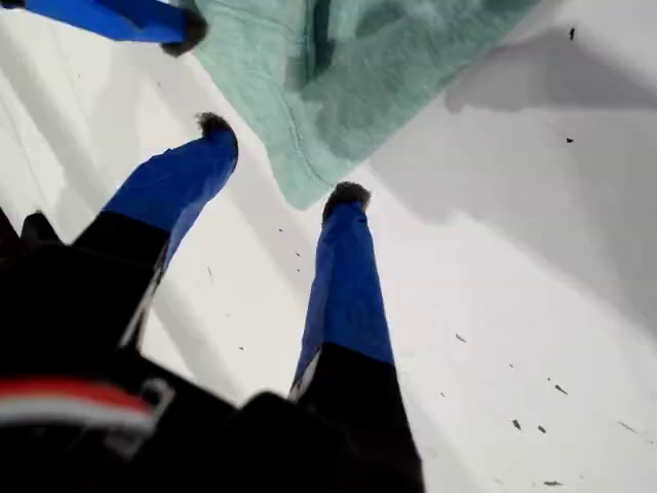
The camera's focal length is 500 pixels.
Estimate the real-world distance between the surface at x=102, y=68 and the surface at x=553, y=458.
14.3 in
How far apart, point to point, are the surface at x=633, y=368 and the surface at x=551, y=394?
1.4 in
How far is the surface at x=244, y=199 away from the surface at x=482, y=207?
6.1 in
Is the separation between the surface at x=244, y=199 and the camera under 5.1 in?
No
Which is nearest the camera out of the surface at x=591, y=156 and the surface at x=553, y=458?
The surface at x=591, y=156
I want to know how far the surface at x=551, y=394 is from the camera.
8.0 in
